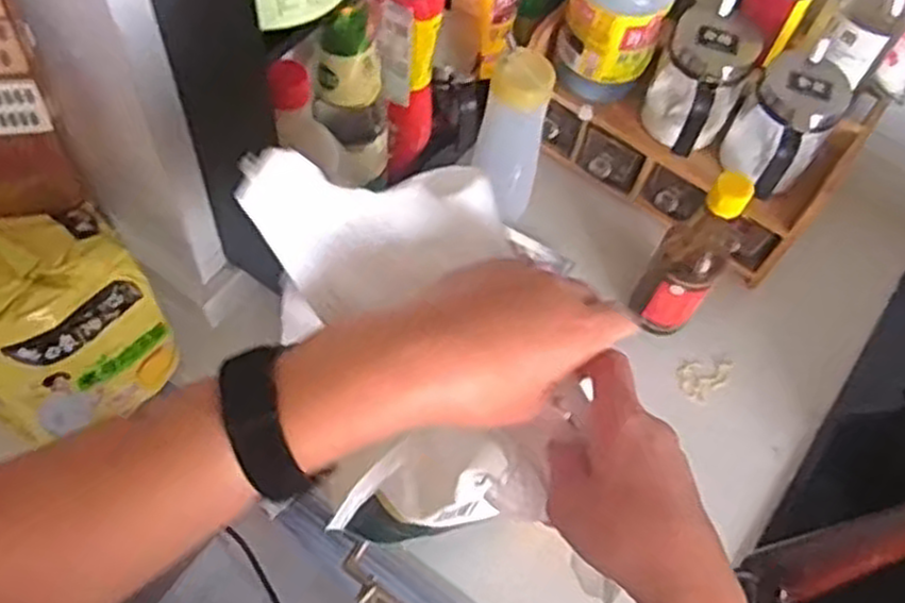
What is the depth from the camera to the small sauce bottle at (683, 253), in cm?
68.4
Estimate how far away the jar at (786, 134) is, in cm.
69.2
